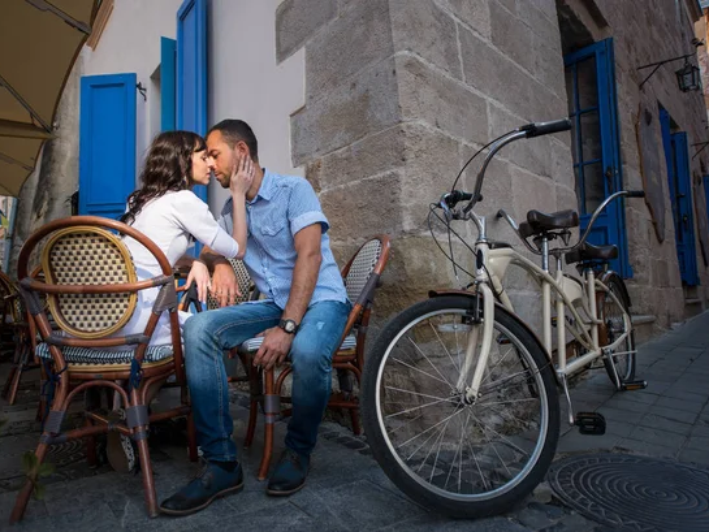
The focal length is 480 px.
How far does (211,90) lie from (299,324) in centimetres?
301

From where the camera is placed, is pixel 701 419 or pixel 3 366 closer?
pixel 701 419

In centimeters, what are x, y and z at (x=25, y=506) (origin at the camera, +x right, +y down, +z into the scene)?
(-99, 72, 142)

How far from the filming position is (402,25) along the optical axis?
7.52 feet

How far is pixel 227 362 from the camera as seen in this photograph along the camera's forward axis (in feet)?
10.3

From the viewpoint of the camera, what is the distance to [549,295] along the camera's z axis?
2.18m

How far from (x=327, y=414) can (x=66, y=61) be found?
336 cm

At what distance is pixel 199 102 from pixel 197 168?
7.20ft

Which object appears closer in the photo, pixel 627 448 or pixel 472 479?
pixel 472 479

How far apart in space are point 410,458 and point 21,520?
1356 millimetres

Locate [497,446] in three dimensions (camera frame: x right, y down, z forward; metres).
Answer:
(0.63, 0.80, 2.13)

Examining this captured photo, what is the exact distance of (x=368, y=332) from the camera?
2.44 m

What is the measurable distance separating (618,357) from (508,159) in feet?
5.07

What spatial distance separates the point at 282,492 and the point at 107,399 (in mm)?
925

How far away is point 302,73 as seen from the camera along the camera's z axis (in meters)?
2.87

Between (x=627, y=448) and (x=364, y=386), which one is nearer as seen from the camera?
(x=364, y=386)

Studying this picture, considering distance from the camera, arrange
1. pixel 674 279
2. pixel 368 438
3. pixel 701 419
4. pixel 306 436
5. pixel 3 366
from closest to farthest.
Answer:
pixel 368 438, pixel 306 436, pixel 701 419, pixel 3 366, pixel 674 279

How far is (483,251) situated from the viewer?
1.80 meters

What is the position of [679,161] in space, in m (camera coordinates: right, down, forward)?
(5.12, -1.64, 7.64)

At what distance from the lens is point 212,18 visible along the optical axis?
13.4ft

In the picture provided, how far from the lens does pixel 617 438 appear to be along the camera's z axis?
231cm

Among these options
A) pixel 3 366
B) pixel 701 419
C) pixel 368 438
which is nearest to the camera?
pixel 368 438

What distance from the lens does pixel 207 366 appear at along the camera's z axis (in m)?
1.64
